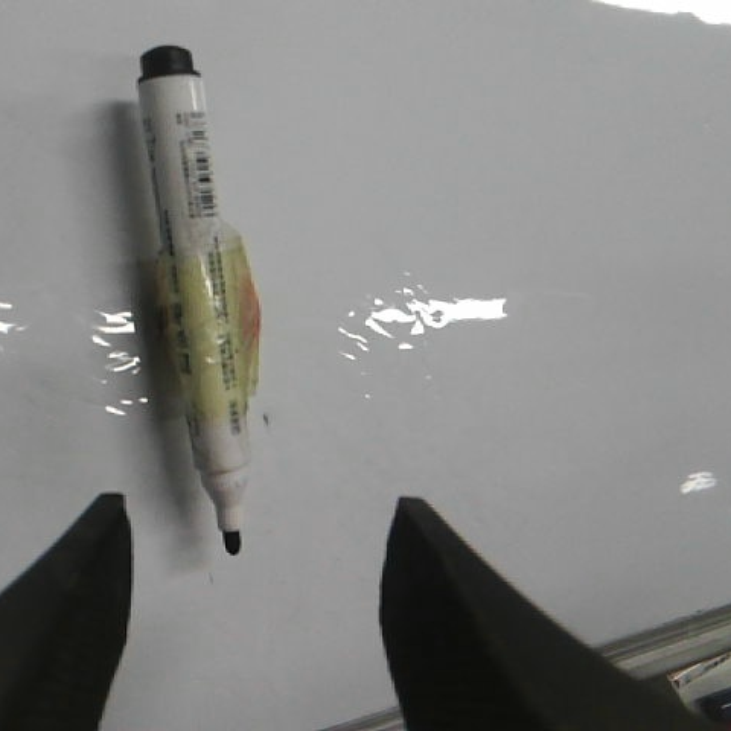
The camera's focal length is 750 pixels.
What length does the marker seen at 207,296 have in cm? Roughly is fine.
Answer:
11 centimeters.
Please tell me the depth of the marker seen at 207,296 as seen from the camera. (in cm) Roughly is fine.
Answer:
19 centimeters.
